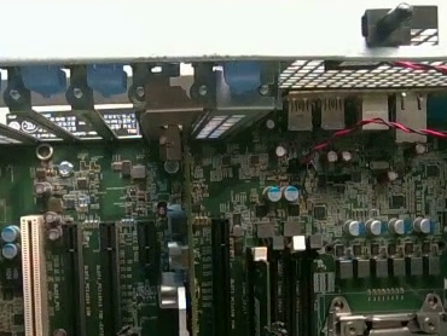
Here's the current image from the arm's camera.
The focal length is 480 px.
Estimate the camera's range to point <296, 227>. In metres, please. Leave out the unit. 0.269
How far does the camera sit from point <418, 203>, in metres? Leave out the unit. 0.283
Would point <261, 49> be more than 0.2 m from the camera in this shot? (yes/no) no
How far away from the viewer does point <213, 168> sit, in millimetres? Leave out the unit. 269
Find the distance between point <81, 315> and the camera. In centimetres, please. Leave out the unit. 25.1
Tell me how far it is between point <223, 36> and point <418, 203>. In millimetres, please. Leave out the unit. 206
